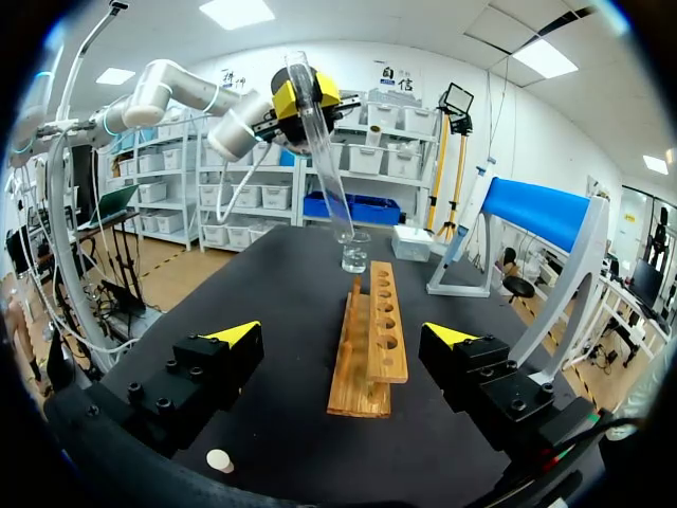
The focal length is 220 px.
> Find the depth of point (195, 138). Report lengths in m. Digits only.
2.05
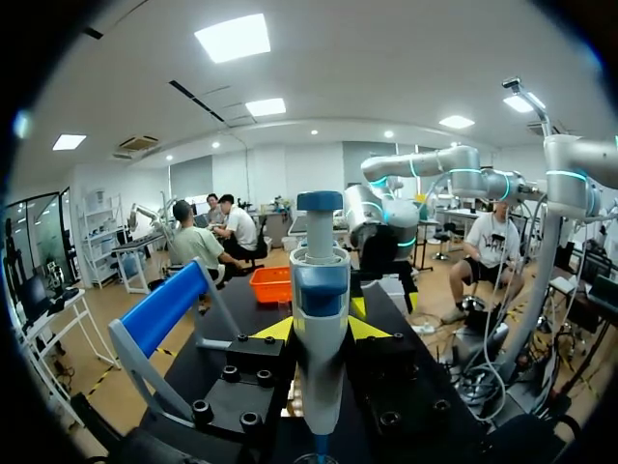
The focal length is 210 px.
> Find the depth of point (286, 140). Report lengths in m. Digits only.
4.80
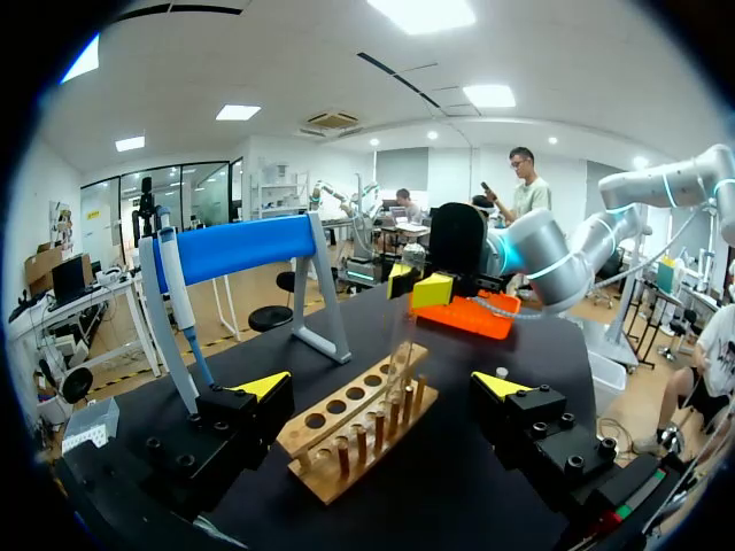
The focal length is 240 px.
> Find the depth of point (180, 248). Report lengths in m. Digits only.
0.23
